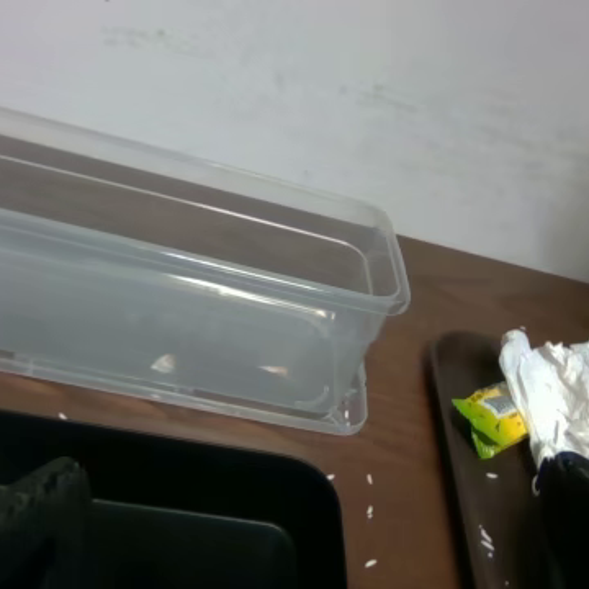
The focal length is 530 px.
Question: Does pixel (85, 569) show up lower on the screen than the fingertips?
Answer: yes

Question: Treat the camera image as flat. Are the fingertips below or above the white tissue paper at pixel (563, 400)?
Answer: below

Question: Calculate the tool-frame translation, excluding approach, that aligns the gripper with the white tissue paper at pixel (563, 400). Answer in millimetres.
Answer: right 171 mm; down 148 mm

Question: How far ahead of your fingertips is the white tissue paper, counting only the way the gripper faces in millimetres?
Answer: ~220 mm

